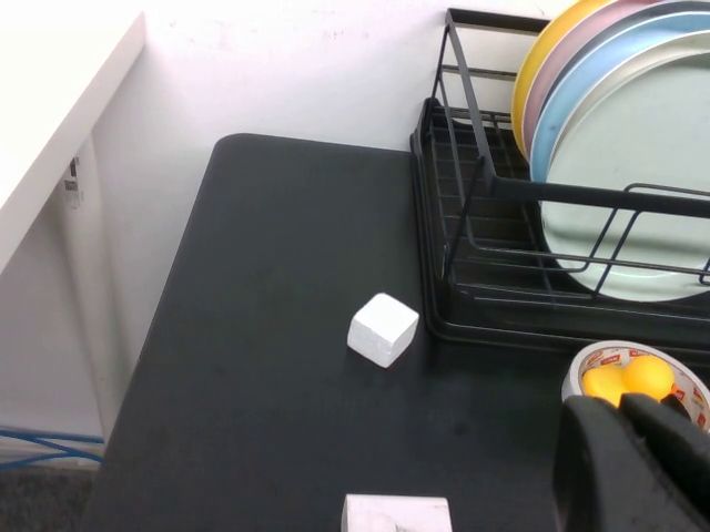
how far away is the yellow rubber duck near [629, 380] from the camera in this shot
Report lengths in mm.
Roughly 438mm from the viewpoint.

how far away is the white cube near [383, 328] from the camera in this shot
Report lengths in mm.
Roughly 452mm from the viewpoint.

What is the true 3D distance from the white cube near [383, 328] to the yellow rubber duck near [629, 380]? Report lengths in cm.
That's roughly 16.3cm.

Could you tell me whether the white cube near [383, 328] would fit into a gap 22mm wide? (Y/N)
N.

